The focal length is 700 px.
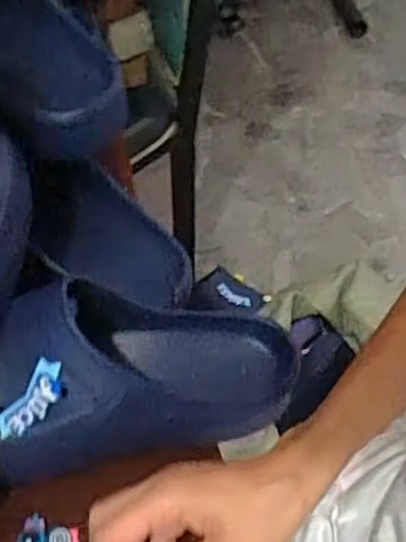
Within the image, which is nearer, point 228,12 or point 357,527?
point 357,527

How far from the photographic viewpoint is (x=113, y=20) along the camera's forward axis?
3.170 feet

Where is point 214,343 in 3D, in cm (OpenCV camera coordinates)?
(0.9, 5.6, 53.2)

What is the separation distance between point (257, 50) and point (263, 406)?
4.995ft

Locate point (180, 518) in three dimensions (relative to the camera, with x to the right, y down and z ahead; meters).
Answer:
(-0.012, 0.129, 0.353)

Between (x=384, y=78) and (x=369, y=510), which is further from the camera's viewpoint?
(x=384, y=78)

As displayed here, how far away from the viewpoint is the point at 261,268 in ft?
4.83

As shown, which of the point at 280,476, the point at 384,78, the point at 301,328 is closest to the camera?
the point at 280,476

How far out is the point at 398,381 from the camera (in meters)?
0.40

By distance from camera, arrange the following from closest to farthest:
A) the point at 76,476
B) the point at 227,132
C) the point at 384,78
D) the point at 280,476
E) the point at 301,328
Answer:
the point at 280,476 → the point at 76,476 → the point at 301,328 → the point at 227,132 → the point at 384,78

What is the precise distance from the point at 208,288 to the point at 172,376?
28.74 inches

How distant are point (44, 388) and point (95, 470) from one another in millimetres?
93

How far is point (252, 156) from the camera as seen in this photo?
1.68 metres

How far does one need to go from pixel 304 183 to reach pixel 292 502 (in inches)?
51.89

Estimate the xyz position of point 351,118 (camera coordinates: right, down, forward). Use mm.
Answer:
(355, -356, 1729)

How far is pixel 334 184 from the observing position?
1614 millimetres

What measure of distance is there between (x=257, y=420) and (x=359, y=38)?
166.3cm

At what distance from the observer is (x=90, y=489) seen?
50.4 cm

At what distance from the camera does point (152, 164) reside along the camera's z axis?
1.03 m

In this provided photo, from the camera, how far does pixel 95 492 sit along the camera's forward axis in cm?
50.5

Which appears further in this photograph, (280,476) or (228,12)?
(228,12)

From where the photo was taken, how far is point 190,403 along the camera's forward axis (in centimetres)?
51.9

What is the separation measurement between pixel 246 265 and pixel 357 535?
97.4 centimetres
